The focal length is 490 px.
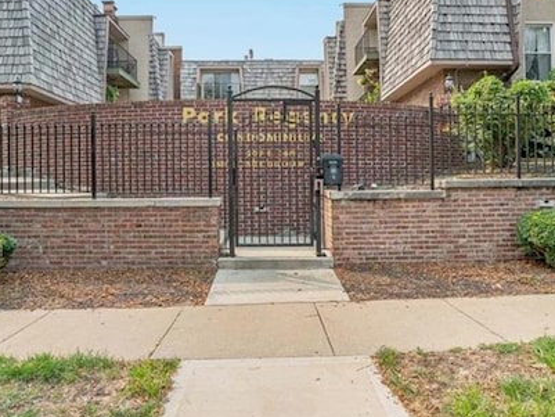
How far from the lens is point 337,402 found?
3.43m

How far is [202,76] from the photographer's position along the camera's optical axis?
2765 centimetres

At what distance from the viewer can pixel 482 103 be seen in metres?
8.90

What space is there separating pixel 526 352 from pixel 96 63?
1804 centimetres

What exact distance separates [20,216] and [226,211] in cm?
324

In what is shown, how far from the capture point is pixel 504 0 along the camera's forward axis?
40.2 feet

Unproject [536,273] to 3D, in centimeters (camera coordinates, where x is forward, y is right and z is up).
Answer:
(675, 352, -87)

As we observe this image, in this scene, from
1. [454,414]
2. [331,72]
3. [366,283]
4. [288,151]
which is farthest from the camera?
[331,72]

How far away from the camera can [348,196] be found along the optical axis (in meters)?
7.17

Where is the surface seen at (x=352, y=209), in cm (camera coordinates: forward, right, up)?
(719, 110, -1)

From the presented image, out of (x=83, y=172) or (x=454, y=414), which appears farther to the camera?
(x=83, y=172)

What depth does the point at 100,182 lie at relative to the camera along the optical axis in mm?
9152

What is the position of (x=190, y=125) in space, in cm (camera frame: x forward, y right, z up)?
(941, -170, 163)

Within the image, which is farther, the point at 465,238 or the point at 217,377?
the point at 465,238

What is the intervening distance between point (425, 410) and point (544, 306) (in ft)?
9.81

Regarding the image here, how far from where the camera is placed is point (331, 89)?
2348cm

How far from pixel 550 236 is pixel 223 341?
4632 mm

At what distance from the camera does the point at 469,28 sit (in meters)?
12.0

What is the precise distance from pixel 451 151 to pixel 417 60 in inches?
179

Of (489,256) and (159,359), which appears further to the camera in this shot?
(489,256)

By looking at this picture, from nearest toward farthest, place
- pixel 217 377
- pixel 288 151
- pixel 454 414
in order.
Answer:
pixel 454 414
pixel 217 377
pixel 288 151

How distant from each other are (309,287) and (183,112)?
4.84 m

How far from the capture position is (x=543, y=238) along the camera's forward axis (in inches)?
261
